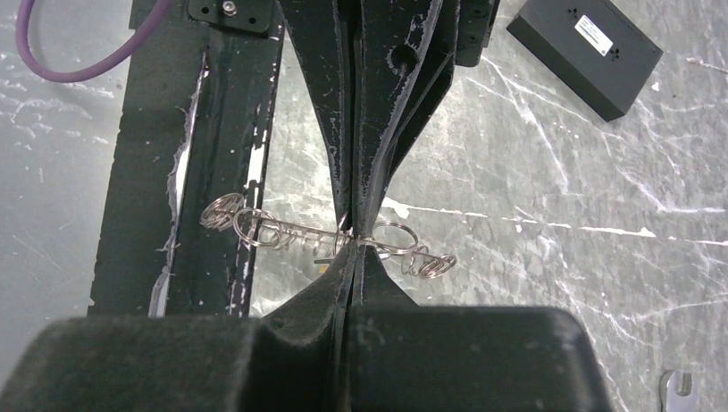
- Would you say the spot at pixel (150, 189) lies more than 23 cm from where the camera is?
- yes
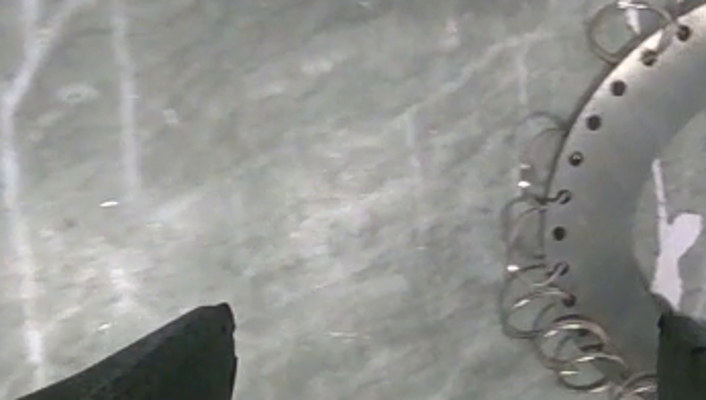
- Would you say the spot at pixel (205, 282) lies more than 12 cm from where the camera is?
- yes
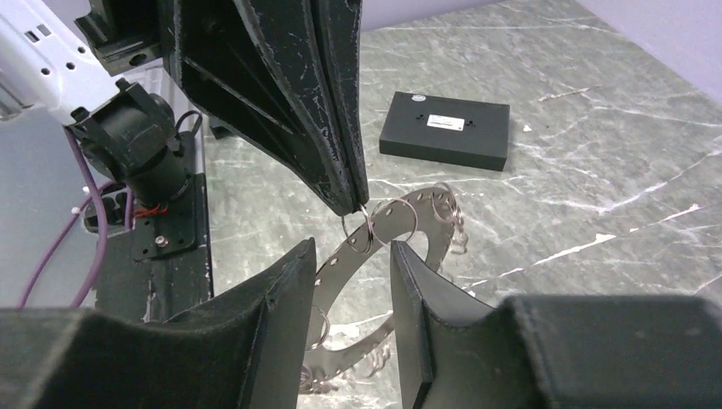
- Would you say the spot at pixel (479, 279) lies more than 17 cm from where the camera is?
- yes
